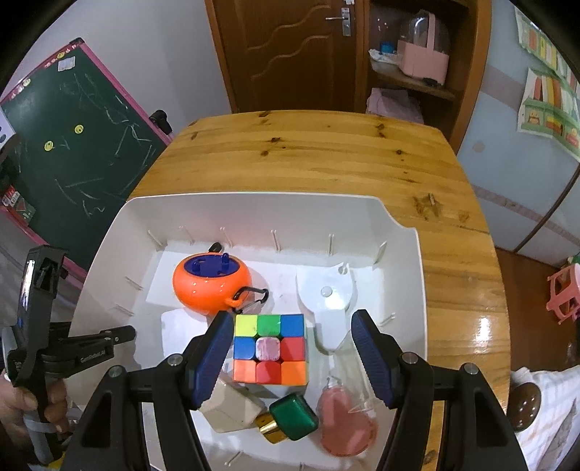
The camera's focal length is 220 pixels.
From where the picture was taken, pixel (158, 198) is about 20.5 cm away.
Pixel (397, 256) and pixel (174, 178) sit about 39.3 cm from each other.
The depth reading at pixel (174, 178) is 36.3 cm.
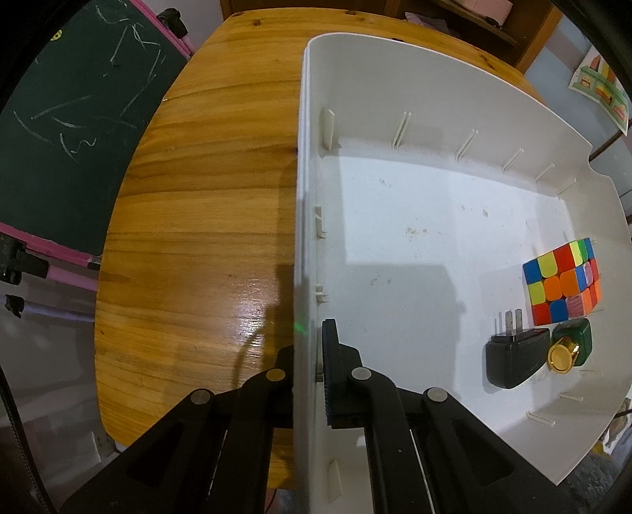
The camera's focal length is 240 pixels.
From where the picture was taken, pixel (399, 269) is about 14.3 cm away.
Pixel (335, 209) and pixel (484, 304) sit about 12.4 cm from each other.
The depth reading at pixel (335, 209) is 15.0 cm.
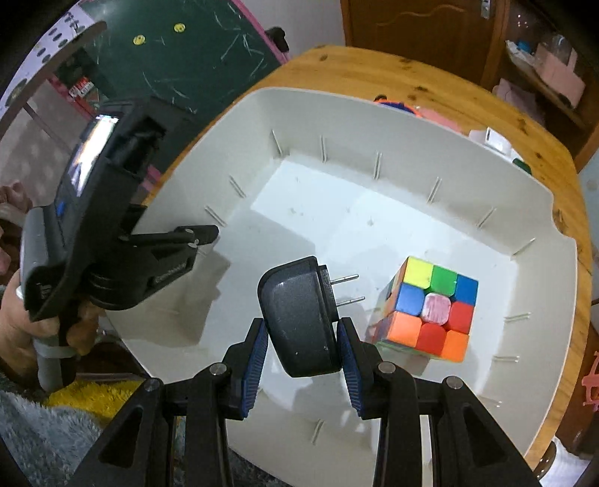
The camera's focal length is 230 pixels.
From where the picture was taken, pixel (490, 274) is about 16.4 cm away.
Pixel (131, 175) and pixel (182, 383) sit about 9.1 cm from each other.
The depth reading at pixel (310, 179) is 22.8 cm.
